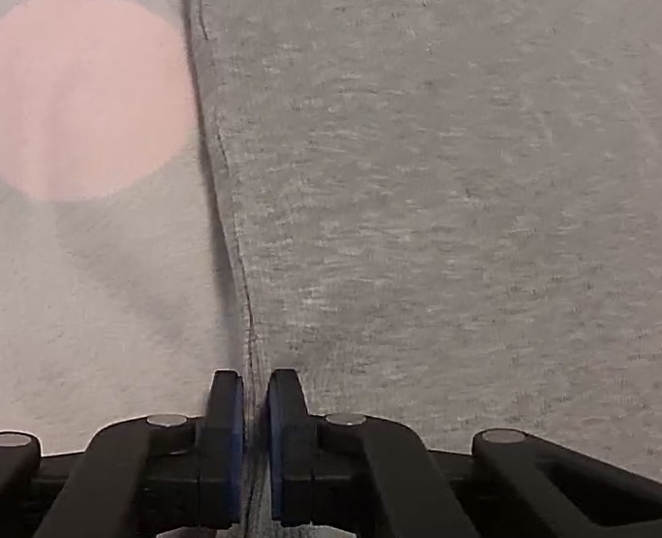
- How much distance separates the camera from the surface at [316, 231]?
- Estimated at 8.3 inches.
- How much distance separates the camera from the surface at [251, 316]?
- Estimated at 7.7 inches.
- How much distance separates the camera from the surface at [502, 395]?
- Estimated at 8.9 inches.
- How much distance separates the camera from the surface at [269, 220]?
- Estimated at 8.1 inches.
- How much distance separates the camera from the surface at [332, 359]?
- Estimated at 8.0 inches.
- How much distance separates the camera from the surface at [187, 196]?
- Estimated at 7.9 inches.
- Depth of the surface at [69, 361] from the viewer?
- Maybe 7.0 inches.
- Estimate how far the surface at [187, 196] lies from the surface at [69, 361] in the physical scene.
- I get 2.3 inches.
